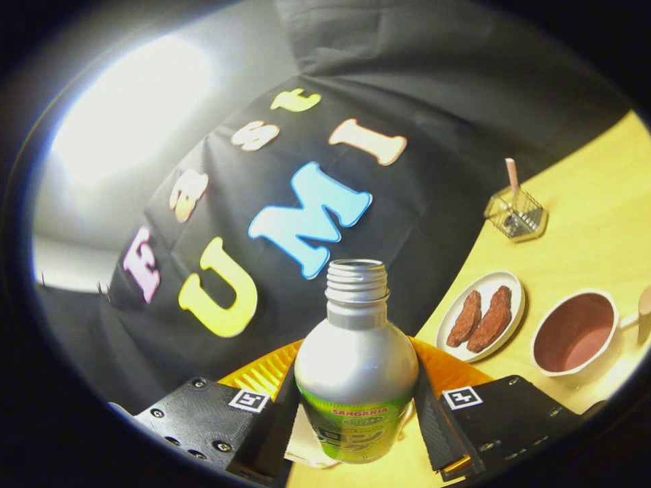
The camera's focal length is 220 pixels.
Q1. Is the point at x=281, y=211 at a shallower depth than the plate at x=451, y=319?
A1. no

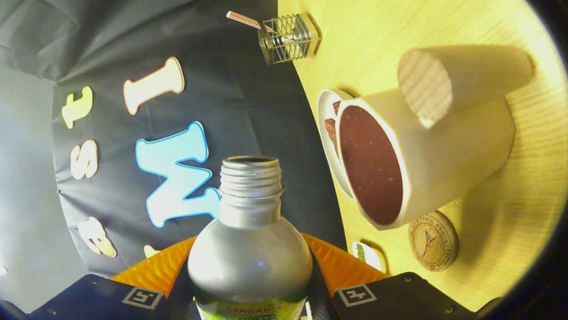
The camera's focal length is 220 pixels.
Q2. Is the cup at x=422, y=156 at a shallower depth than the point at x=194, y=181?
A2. yes

